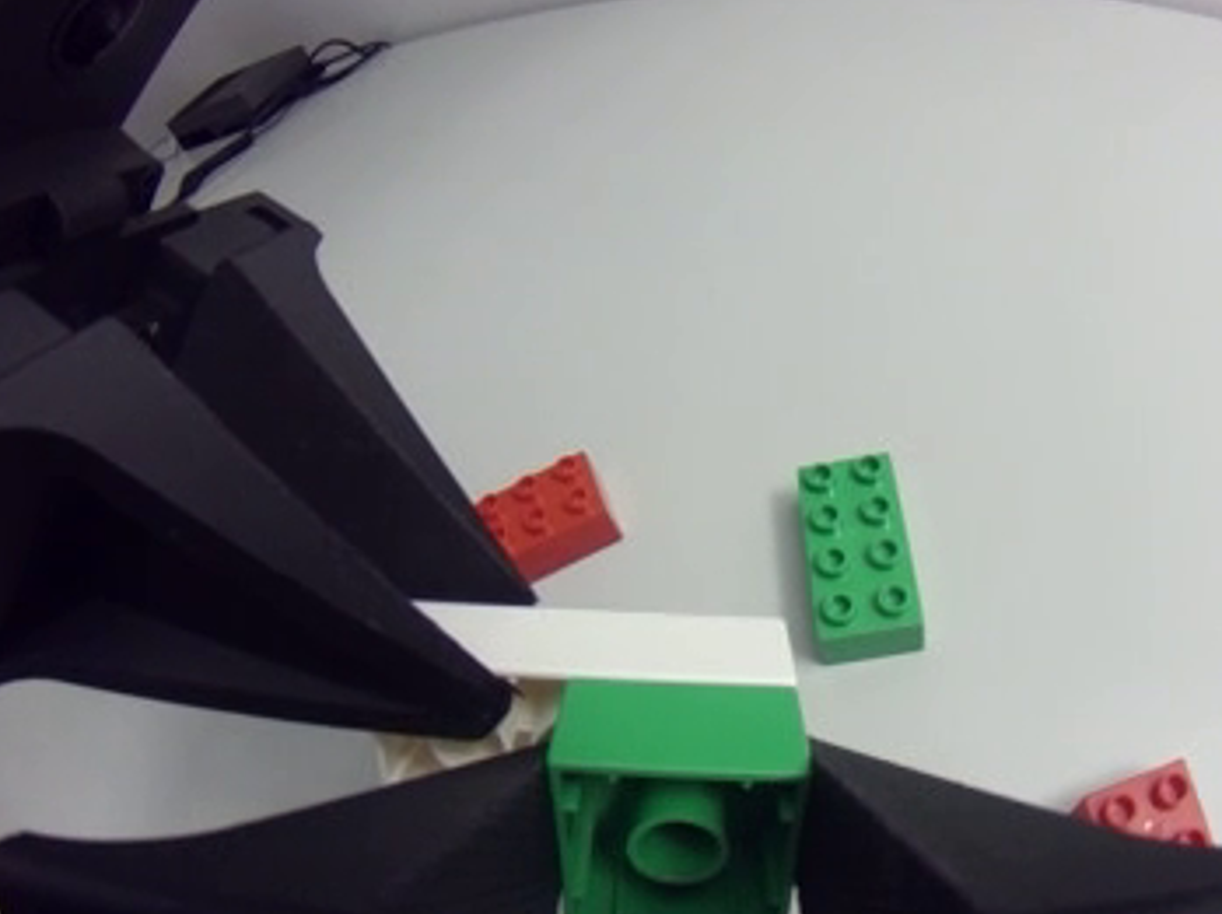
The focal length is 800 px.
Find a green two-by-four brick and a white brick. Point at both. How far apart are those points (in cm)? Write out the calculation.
Green two-by-four brick: pixel (859, 558), depth ~ 23.6 cm
White brick: pixel (621, 646), depth ~ 11.8 cm
Gap across the image ~ 6.2 cm
Depth gap = 23.6 - 11.8 = 11.8 cm
Distance = sqrt(gap across the image**2 + depth gap**2) = sqrt(6.2**2 + 11.8**2) = 13.3 cm
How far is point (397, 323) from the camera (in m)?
0.409
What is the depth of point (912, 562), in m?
0.230
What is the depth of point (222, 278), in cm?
10.3
